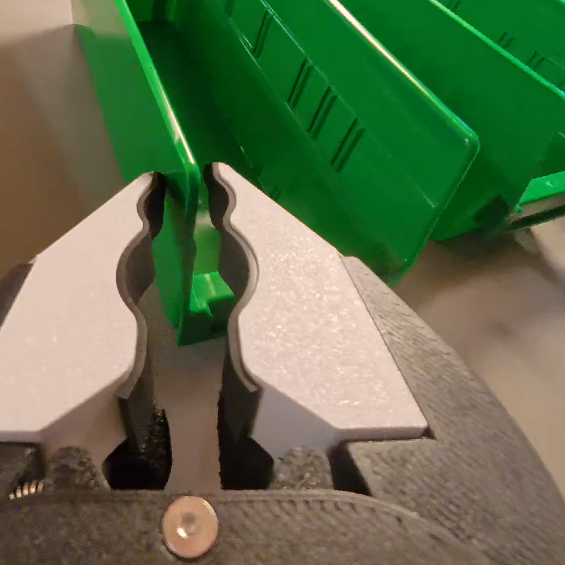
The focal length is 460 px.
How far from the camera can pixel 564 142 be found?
29.6 centimetres

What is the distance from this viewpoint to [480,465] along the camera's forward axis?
7.0 centimetres

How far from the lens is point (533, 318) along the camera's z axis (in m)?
0.27

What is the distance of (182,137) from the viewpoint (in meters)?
0.12

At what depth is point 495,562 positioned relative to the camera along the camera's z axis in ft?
0.20

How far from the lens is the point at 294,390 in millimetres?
73

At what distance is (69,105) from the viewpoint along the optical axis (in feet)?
0.82

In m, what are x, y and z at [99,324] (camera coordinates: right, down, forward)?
(-0.033, 0.007, 0.077)

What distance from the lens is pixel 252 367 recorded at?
0.07 meters

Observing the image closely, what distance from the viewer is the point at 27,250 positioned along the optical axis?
7.58 inches
